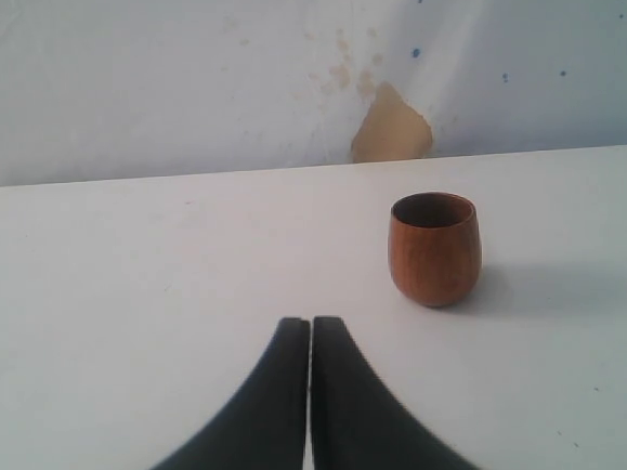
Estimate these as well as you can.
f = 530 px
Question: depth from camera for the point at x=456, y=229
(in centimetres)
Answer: Approximately 39.9 cm.

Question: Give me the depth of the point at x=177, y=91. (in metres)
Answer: Looks like 0.728 m.

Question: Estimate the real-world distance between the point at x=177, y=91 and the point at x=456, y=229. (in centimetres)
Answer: Estimated: 48.3 cm.

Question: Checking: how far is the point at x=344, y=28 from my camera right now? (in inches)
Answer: Its depth is about 26.7 in.

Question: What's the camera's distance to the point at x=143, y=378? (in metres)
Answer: Somewhere near 0.403 m.

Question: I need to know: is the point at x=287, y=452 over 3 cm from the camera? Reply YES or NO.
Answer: YES

